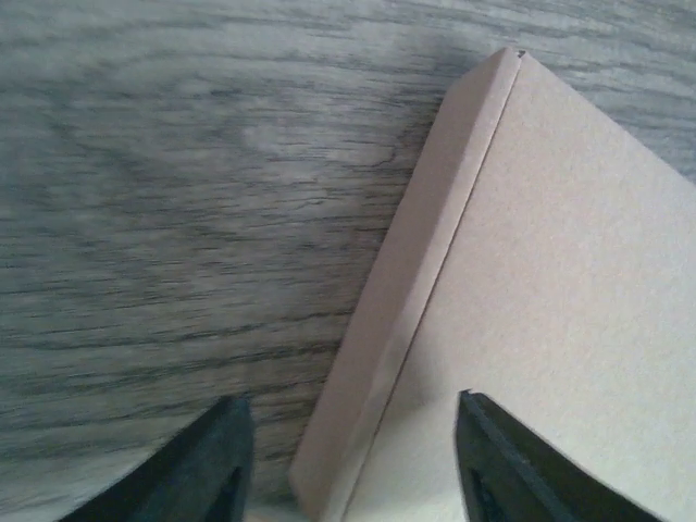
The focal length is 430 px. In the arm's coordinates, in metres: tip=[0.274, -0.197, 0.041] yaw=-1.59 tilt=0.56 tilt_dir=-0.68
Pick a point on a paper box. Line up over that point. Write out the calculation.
Paper box: pixel (533, 280)
Going straight down, the gripper lands at: (340, 406)
Offset right in the image ≈ 0.052 m
Offset up in the image ≈ 0.031 m
Image right, in the arm's axes = (cos(yaw), sin(yaw)) = (cos(-1.59), sin(-1.59)) = (-0.019, -1.000)
Image up, in the arm's axes = (-sin(yaw), cos(yaw)) = (1.000, -0.019)
Move = offset right · image right + offset up · image up = 0.052 · (-0.019, -1.000) + 0.031 · (1.000, -0.019) = (0.030, -0.053) m
Target = tip + move = (0.274, -0.197) + (0.030, -0.053) = (0.304, -0.250) m
Distance to move = √(0.030² + (-0.053)²) = 0.061 m
Lined up before moving (within 0.02 m)? 0.061 ≥ 0.02, so no
